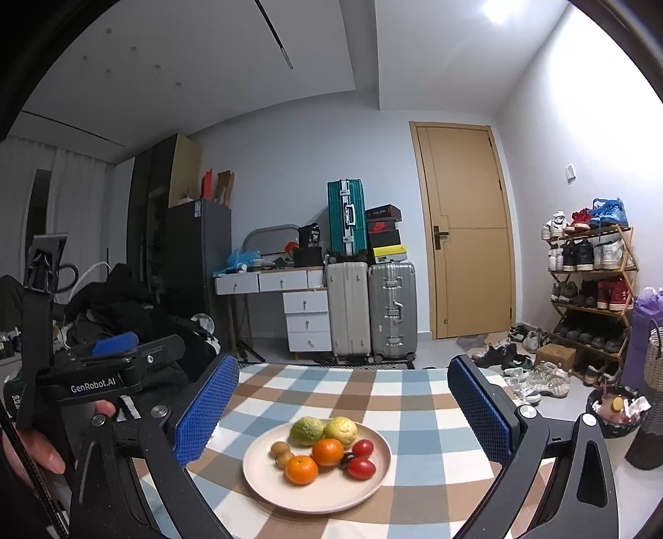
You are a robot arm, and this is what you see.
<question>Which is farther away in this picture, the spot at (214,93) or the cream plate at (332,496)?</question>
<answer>spot at (214,93)</answer>
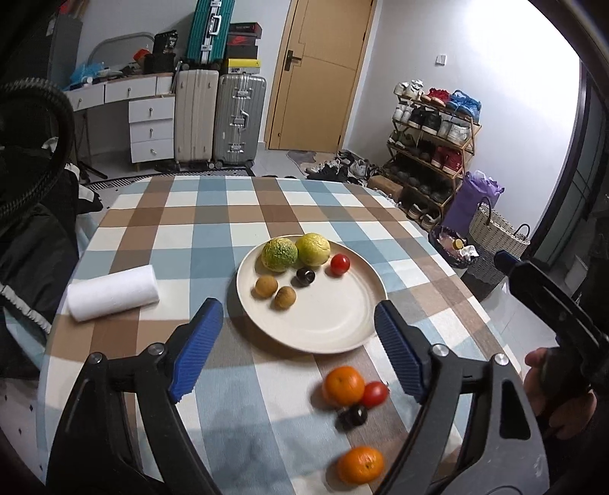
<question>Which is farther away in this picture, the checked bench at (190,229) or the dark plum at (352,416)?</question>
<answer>checked bench</answer>
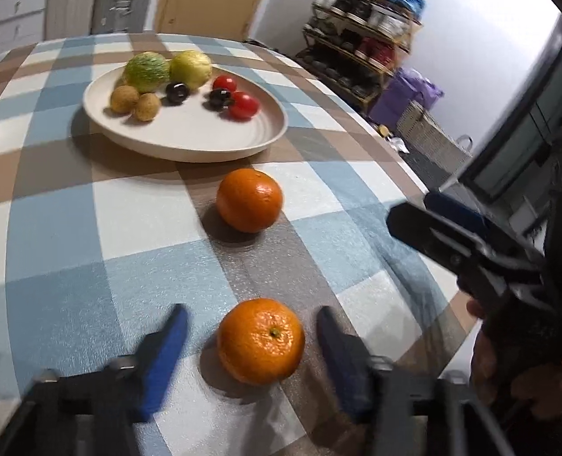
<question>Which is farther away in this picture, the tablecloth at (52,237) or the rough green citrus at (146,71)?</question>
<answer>rough green citrus</answer>
